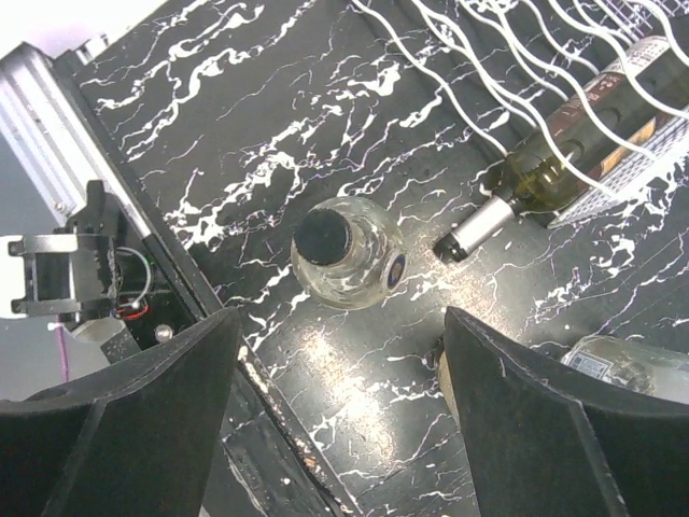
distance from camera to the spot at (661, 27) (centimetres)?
Roughly 36.9 centimetres.

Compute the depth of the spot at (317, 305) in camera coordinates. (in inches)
Roughly 18.1 inches.

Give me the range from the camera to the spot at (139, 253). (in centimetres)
Roughly 47.3 centimetres.

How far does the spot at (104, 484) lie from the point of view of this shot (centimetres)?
Roughly 6.7 centimetres.

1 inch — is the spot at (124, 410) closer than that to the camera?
No.

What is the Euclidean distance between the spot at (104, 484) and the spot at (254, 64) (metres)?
Roughly 0.490 metres.

